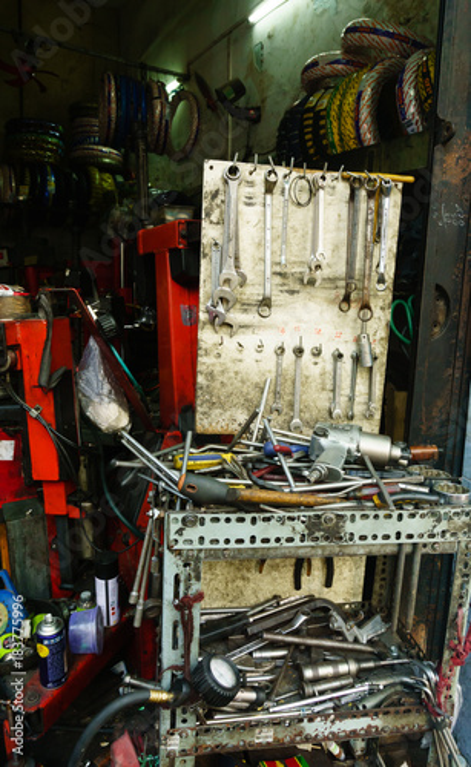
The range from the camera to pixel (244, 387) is 1.59 m.
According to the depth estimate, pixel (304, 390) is 1.61 m from the camera.
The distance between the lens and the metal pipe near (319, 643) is 1.44 m.
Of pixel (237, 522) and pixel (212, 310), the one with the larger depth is pixel (212, 310).
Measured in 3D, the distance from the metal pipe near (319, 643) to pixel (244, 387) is 0.62 m.
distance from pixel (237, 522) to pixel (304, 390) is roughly 0.52 m
